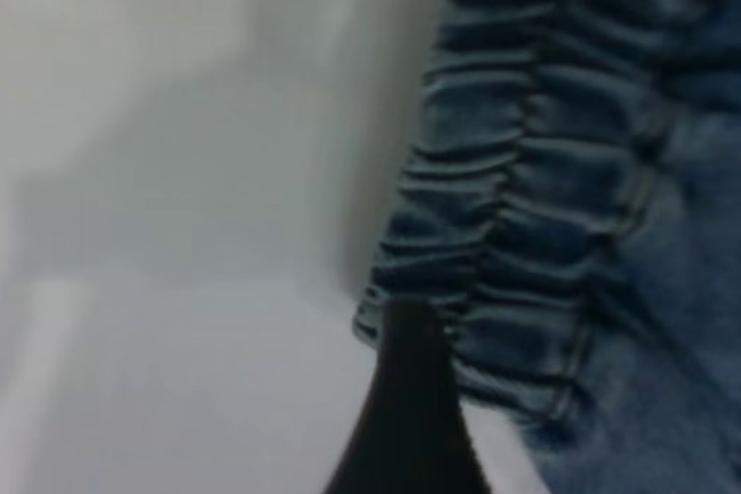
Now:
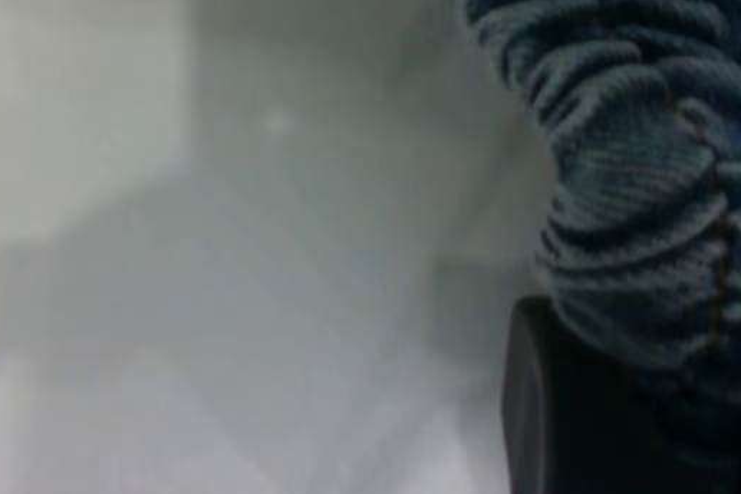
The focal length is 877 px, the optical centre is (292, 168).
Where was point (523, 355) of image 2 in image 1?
on the gripper
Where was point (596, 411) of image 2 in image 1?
on the gripper
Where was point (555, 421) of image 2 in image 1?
on the gripper
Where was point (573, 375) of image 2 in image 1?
on the gripper
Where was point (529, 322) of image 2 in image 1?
on the gripper
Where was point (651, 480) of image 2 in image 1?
on the gripper
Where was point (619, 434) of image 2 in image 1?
on the gripper
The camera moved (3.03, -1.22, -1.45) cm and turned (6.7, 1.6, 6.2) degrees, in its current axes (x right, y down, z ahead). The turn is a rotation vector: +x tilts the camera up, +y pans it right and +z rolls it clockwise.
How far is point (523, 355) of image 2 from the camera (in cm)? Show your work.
Same point in image 1: it moves with the camera, so can't triangulate
Depth by eye ≈ 11.7 cm
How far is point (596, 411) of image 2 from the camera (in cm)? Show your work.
Same point in image 1: it moves with the camera, so can't triangulate
Depth by eye ≈ 9.6 cm
